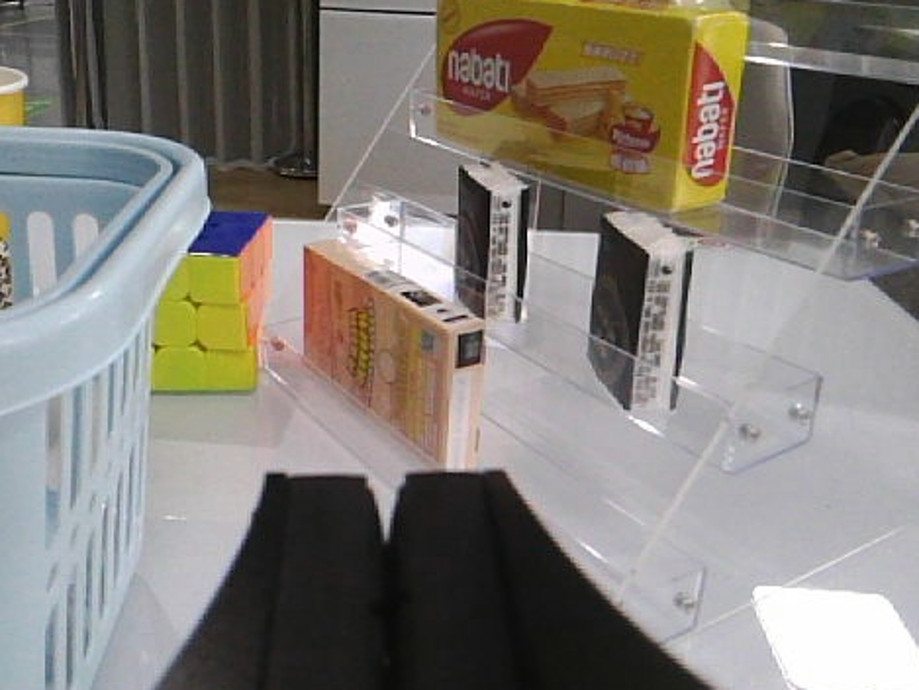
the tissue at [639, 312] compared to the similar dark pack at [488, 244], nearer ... tissue
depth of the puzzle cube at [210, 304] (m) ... 0.560
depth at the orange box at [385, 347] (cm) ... 52.2
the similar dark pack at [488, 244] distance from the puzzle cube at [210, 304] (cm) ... 17.2
